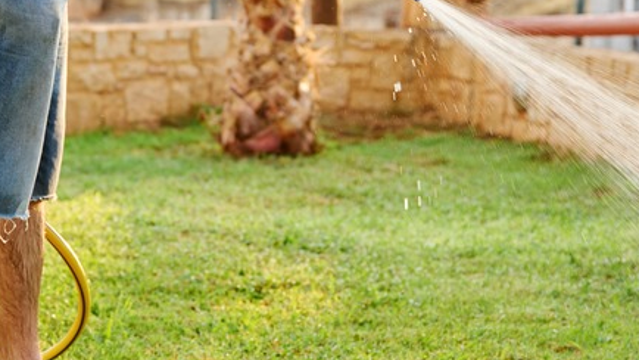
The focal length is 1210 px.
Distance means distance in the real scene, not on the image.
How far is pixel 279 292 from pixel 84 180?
2.03 meters

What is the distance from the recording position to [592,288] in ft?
12.5

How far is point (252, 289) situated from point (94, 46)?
11.6 ft

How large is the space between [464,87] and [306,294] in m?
3.88

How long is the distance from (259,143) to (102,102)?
125 centimetres

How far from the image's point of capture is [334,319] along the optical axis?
3.46 meters

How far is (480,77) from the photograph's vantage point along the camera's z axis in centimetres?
720

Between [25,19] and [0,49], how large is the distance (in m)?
0.07

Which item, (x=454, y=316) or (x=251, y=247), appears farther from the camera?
(x=251, y=247)

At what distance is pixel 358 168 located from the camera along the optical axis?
608cm

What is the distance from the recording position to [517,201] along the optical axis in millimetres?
5184

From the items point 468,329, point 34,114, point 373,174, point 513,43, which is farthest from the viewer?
point 373,174

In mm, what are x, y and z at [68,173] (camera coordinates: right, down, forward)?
(-1190, -31, 5724)

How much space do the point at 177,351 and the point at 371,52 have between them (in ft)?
15.2

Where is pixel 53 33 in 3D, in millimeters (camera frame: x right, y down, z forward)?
(-517, -285, 2346)

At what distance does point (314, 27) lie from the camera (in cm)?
771

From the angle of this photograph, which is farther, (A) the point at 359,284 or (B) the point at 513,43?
(B) the point at 513,43

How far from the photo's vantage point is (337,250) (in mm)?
4239

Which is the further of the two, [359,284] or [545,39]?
[545,39]

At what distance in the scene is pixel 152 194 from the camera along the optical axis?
17.2 feet

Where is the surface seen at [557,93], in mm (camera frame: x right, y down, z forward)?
(1094, -397, 5584)

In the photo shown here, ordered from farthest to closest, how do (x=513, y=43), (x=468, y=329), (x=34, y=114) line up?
(x=513, y=43) → (x=468, y=329) → (x=34, y=114)

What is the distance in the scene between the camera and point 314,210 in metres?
5.04
